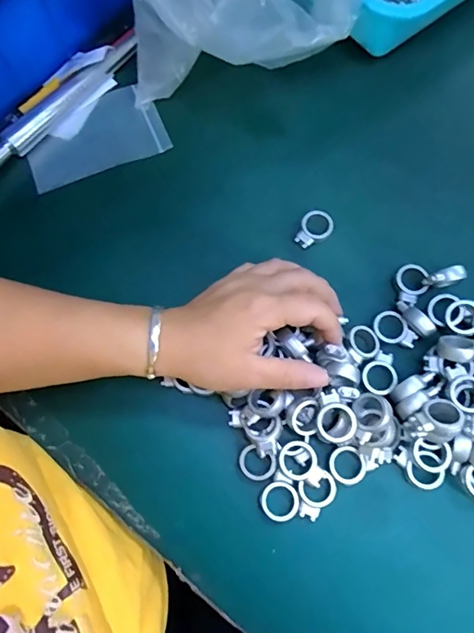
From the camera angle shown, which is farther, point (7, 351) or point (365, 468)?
point (365, 468)

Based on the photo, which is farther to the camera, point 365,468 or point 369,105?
point 369,105

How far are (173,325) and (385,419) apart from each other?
154 mm

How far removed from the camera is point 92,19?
43.7 cm

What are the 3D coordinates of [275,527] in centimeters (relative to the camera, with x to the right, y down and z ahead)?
(2.7, 14.7, 31.7)

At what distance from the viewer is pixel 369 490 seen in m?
0.32

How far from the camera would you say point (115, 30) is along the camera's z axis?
453 millimetres

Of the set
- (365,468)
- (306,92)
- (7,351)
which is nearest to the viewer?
(7,351)

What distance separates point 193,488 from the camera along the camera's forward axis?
0.33m

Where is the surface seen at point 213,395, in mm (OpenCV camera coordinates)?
(-17, 59, 341)

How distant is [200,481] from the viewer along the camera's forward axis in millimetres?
328

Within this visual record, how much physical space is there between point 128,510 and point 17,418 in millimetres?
111

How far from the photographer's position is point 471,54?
1.428 feet

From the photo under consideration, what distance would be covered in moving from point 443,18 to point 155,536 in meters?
0.52

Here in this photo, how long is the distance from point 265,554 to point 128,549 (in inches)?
3.75

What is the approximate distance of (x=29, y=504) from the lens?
0.757ft

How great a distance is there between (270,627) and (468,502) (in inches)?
6.32

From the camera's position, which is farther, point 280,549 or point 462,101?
point 462,101

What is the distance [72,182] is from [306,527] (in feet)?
1.12

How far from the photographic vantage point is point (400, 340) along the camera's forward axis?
0.35 meters

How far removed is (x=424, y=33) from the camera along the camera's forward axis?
43.6 cm

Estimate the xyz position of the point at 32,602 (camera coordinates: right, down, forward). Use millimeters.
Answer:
(-94, 132, 210)

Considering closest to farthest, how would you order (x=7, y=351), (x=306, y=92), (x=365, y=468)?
(x=7, y=351) → (x=365, y=468) → (x=306, y=92)
